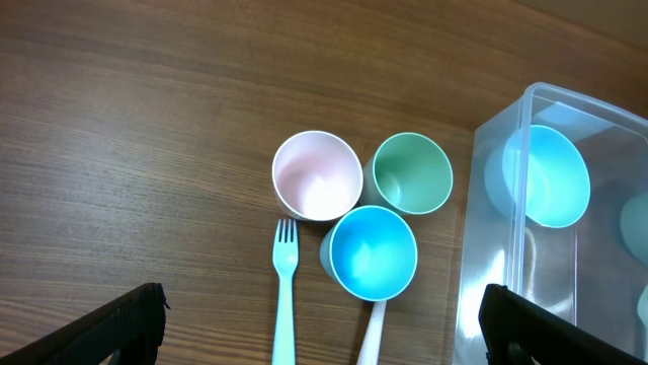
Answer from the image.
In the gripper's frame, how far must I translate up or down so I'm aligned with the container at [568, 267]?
The gripper's vertical error to the container at [568, 267], expressed in its own frame, is 20.1cm down.
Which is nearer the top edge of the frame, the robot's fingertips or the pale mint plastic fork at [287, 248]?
The pale mint plastic fork at [287, 248] is closer to the top edge than the robot's fingertips.
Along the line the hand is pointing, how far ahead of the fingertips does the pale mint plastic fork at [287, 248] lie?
Around 19.5cm to go.
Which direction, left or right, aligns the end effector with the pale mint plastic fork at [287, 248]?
Left for the pale mint plastic fork at [287, 248].
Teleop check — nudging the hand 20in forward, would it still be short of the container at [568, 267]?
No.
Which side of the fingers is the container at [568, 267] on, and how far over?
Maybe 30.5cm to the right.
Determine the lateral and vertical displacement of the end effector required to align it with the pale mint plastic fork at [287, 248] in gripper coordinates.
Move the gripper 3.8cm to the left and 13.0cm down.
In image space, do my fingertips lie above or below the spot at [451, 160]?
In the photo, the fingertips are below the spot at [451, 160].
